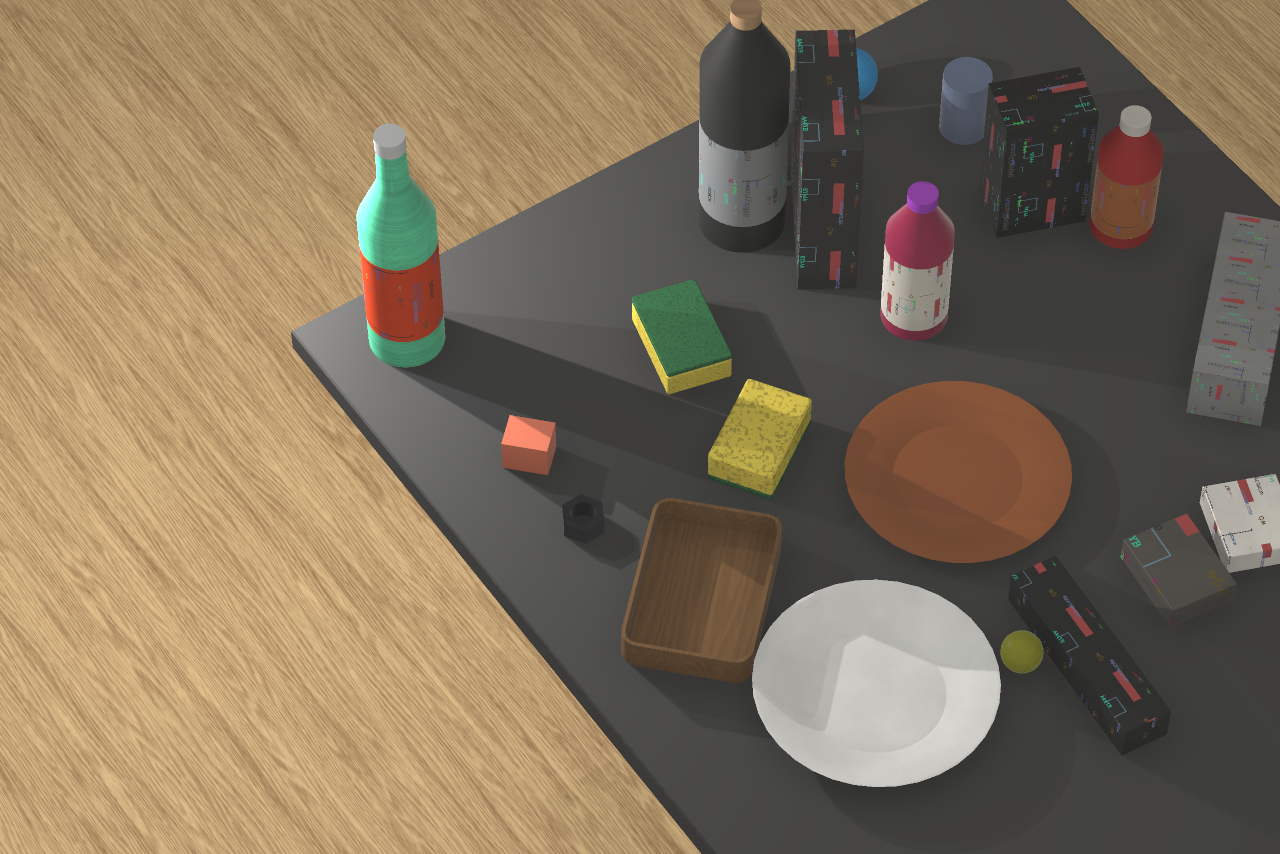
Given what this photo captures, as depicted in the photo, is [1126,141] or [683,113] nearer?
[1126,141]

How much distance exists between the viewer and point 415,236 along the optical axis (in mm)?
3725

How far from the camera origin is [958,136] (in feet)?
13.235

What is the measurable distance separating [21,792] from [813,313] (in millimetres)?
1122

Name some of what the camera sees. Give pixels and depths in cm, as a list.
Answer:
- bottle (743,133): 381.4 cm

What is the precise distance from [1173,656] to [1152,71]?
5.076 ft

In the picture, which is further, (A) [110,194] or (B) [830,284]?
(A) [110,194]

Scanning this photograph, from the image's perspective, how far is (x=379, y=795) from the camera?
4.390 meters

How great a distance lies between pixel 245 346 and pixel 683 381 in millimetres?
1079

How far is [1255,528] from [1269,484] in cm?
5.5

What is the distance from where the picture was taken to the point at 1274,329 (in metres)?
3.805

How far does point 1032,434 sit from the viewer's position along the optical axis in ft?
12.471

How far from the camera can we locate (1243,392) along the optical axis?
149.00 inches

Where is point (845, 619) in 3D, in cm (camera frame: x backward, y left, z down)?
(-367.3, -19.2, 18.0)

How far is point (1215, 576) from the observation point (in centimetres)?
367.6

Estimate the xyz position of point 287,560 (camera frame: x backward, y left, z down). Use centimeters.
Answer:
(-458.6, 41.2, 15.6)

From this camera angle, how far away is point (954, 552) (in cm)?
371.5

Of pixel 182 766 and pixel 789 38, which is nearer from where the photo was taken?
pixel 182 766
